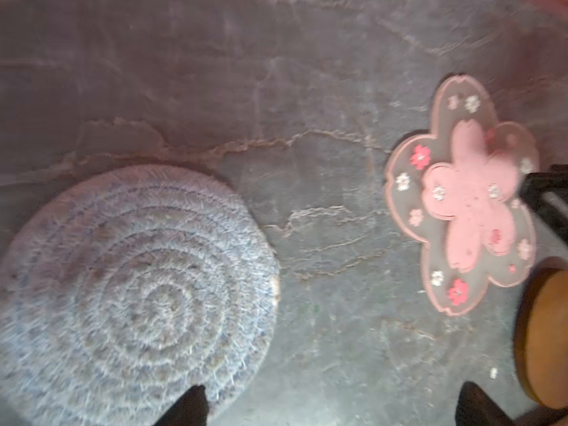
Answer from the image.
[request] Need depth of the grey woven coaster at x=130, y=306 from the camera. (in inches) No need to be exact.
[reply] 5 inches.
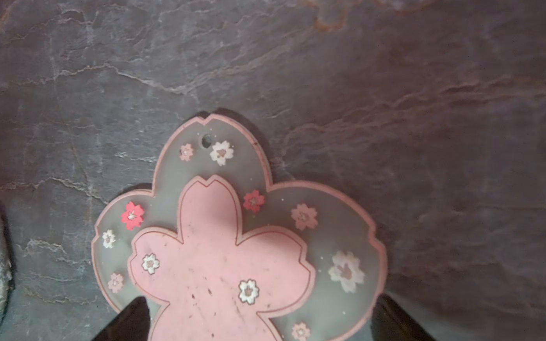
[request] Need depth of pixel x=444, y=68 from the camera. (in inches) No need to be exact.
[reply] 4 inches.
